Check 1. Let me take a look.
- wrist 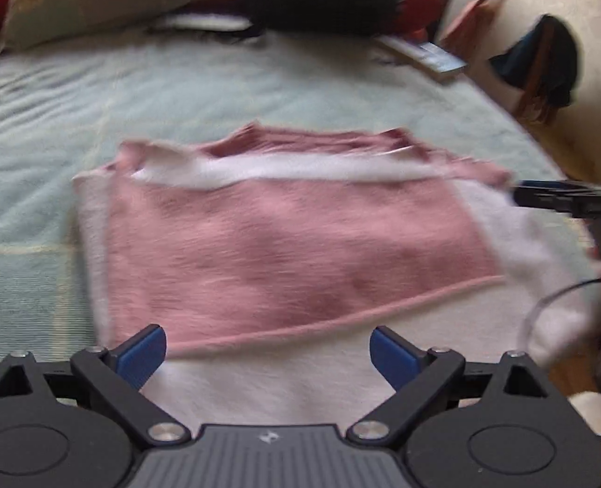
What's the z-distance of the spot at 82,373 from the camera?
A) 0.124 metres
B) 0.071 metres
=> B
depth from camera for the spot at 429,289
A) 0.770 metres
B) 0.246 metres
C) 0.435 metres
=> B
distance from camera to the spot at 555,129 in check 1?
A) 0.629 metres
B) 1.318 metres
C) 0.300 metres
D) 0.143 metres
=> B
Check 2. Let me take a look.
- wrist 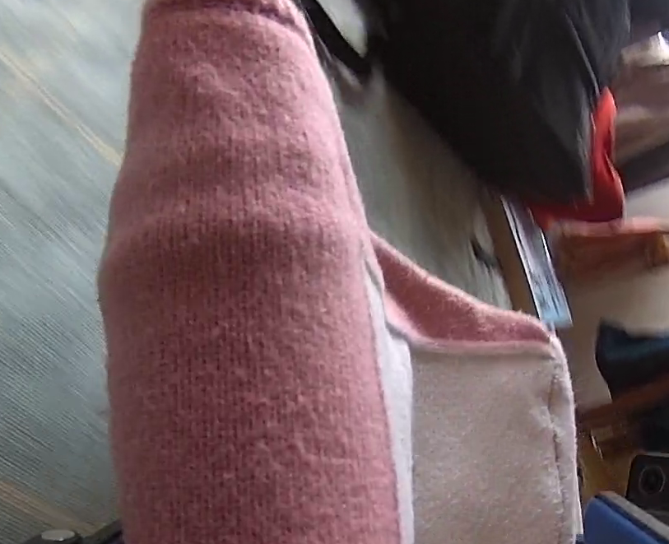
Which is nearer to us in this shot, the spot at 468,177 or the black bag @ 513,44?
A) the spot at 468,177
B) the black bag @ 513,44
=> B
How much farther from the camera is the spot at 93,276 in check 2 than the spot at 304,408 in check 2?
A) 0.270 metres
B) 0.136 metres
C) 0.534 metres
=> B
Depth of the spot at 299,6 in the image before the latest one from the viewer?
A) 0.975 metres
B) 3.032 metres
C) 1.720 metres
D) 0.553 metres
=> D
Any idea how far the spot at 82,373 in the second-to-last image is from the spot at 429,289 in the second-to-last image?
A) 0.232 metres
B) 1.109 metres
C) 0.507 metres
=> A
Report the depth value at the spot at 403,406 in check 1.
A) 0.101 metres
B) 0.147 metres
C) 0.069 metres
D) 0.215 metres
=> C
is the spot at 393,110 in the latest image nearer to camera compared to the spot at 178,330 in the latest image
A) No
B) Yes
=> A
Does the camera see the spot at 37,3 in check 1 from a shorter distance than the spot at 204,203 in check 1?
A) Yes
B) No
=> B
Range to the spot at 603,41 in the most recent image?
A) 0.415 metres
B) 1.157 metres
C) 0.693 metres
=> C
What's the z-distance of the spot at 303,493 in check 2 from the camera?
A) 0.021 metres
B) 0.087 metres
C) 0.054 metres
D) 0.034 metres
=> B
